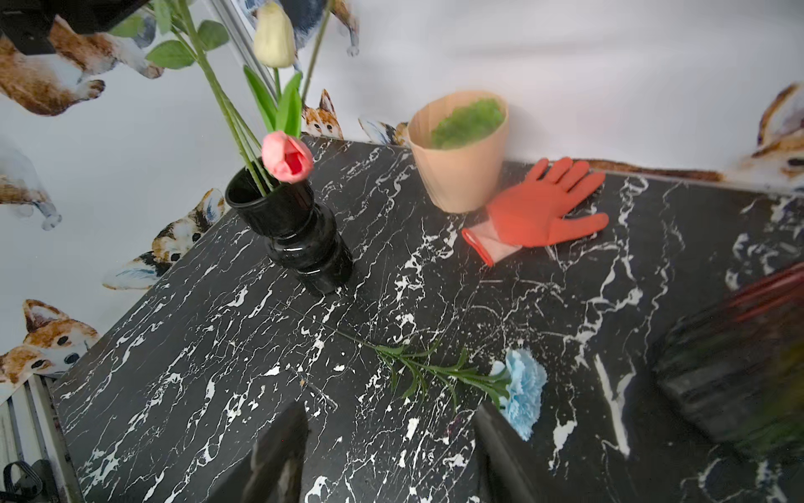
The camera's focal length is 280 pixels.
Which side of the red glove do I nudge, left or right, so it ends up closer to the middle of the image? Right.
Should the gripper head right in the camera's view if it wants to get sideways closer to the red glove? Yes.
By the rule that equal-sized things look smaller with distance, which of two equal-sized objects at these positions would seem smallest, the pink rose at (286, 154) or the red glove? The red glove.
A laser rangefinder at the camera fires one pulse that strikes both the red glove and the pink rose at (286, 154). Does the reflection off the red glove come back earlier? No.
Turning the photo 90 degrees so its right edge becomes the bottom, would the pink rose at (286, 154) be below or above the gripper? Above.
